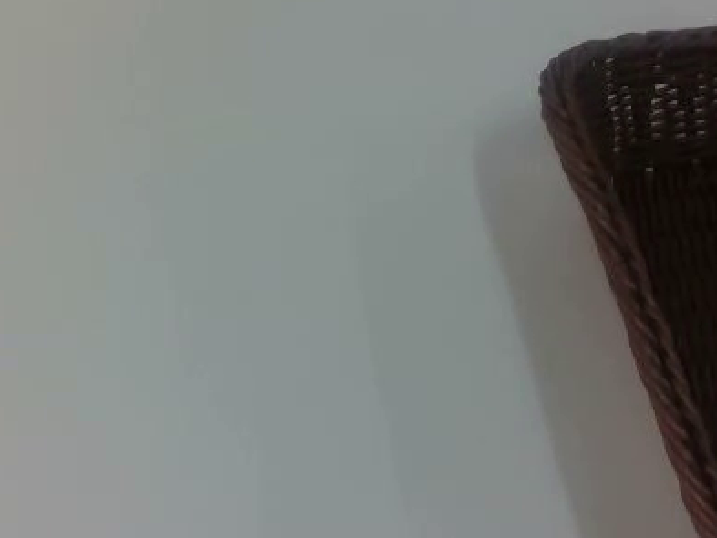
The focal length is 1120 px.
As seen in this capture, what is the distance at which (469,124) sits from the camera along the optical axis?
610mm

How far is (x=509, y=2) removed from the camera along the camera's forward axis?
2.254ft

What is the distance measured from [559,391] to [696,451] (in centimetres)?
10.0

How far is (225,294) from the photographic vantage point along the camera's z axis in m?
0.523

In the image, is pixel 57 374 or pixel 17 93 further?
pixel 17 93

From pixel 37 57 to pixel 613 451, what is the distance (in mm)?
395

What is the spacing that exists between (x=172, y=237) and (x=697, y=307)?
0.247 meters

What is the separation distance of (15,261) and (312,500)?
19.8 cm

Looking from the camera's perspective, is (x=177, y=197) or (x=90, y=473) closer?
(x=90, y=473)

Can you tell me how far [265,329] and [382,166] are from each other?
0.124 meters

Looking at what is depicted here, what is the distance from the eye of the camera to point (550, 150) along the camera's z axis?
1.954 feet

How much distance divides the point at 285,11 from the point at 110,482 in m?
0.338

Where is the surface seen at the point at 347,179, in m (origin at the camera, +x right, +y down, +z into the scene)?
(-0.006, -0.046, 0.579)

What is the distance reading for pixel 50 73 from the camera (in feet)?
2.090

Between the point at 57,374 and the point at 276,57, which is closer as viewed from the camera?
the point at 57,374

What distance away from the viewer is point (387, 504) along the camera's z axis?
0.446 metres

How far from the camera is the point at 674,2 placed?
2.256 feet

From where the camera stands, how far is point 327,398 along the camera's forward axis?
1.583 ft

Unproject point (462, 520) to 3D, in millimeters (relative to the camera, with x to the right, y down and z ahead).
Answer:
(41, 100, 442)

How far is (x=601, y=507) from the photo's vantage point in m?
0.447

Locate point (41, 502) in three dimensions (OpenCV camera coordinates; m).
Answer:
(-0.129, 0.095, 0.443)
